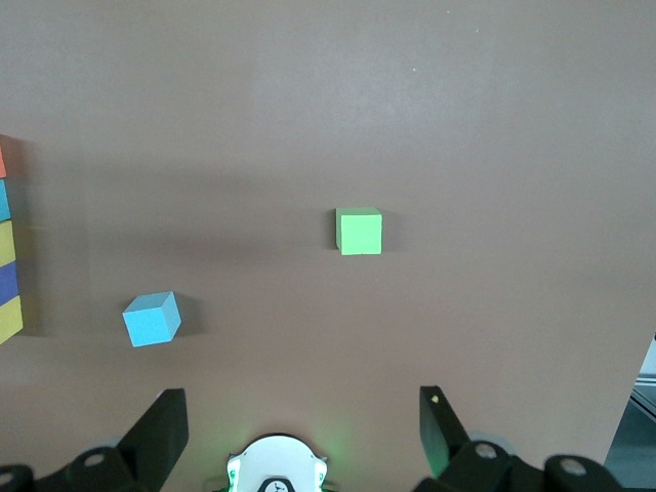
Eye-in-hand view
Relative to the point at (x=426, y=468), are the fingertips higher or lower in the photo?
Higher.
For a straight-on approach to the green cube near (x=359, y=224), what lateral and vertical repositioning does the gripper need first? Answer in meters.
0.056 m right / 0.045 m up.
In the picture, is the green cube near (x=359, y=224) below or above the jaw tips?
Above.
